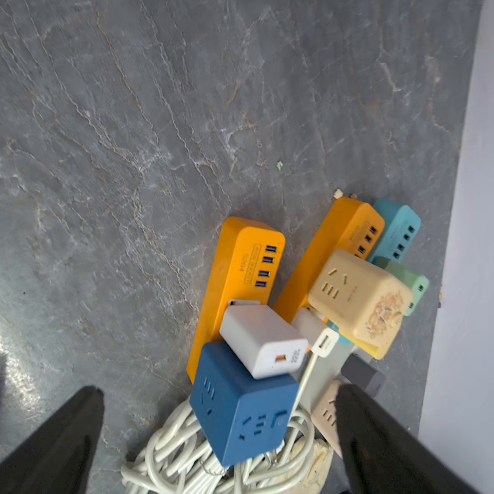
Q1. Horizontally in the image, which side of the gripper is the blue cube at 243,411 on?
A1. right

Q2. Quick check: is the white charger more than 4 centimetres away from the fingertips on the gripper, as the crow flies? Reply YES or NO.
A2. YES

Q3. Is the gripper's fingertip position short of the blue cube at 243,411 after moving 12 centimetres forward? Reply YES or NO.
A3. NO

